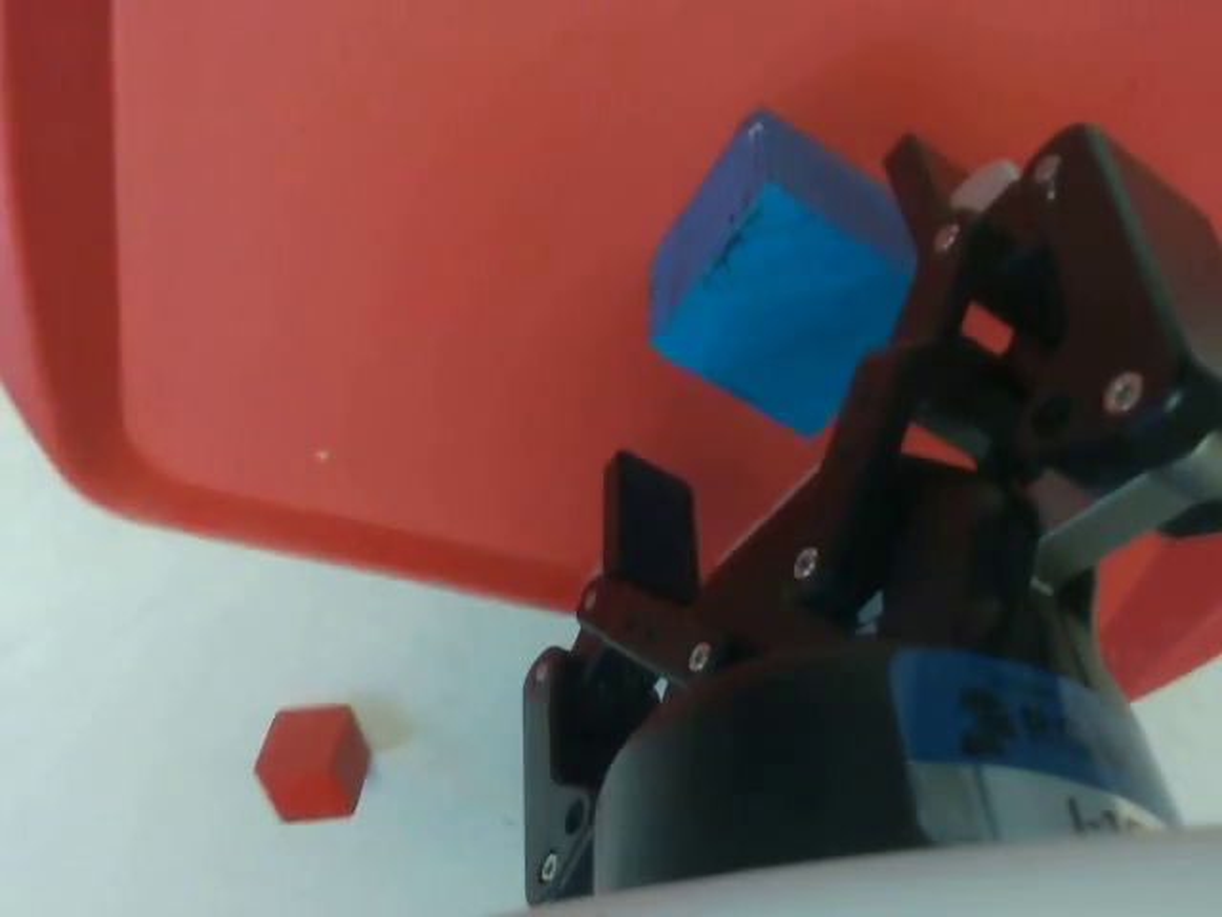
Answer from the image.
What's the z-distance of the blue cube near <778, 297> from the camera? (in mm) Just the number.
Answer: 242
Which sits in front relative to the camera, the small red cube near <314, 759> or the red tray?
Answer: red tray
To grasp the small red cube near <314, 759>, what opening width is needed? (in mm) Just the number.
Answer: 42
